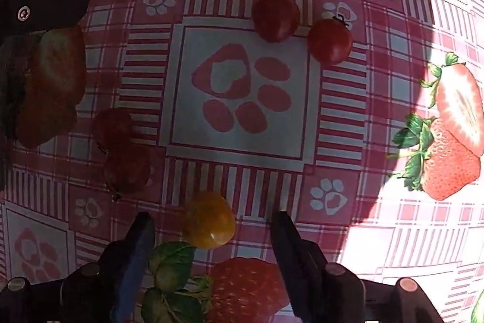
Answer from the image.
Compute the depth of the red tomato near (274, 13) in camera coordinates. Use m. Answer in JSON.
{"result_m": 0.105}
Distance of the small round yellow tomato near (209, 220) from the lens in m? Answer in JSON.
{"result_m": 0.105}
What's the minimum gripper opening that fits around the small round yellow tomato near (209, 220) in m? Answer in JSON.
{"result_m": 0.022}
